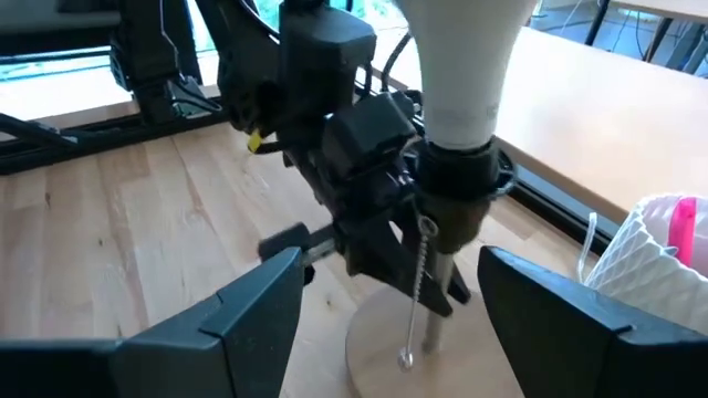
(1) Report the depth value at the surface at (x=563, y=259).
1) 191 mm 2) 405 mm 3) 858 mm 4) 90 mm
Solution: 2)
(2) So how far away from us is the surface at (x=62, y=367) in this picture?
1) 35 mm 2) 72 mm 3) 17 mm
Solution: 1)
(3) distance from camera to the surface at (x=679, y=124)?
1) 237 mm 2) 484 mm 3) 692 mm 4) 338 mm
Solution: 3)
